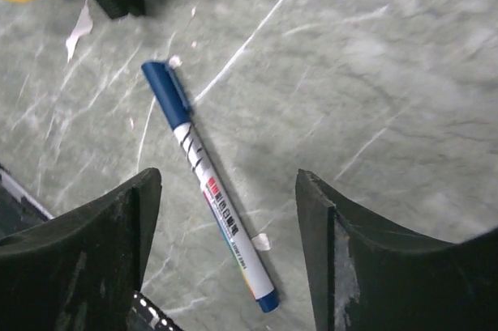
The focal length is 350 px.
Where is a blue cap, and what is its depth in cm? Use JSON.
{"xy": [160, 76], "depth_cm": 18.9}
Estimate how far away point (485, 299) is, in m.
0.040
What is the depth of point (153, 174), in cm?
14.3
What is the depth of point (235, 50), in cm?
17.8
